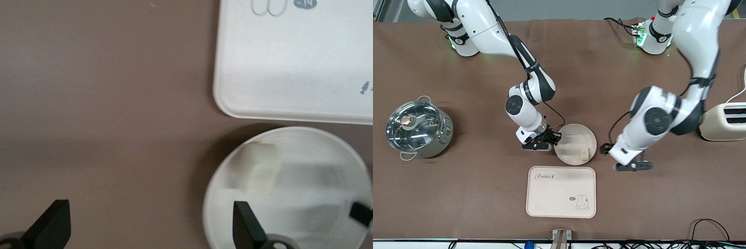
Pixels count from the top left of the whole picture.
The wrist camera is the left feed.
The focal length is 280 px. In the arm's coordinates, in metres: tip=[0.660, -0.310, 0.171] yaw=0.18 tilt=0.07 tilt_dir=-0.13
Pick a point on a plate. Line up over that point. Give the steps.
Plate: pixel (316, 182)
Going straight down, the gripper lands at: (150, 147)
Gap right in the image: about 0.214 m
Gap up in the image: about -0.054 m
Image right, in the arm's axes = (cos(yaw), sin(yaw)) = (cos(0.18), sin(0.18)) = (0.984, 0.179)
Image up, in the arm's axes = (-sin(yaw), cos(yaw)) = (-0.179, 0.984)
Move = gap right * image right + gap up * image up = 0.214 * (0.984, 0.179) + (-0.054) * (-0.179, 0.984) = (0.220, -0.015) m
Target = tip + move = (0.660, -0.310) + (0.220, -0.015) = (0.880, -0.325) m
Length of the move = sqrt(0.220^2 + (-0.015)^2) = 0.221 m
Lined up to begin with (within 0.02 m)? 0.221 >= 0.02, so no
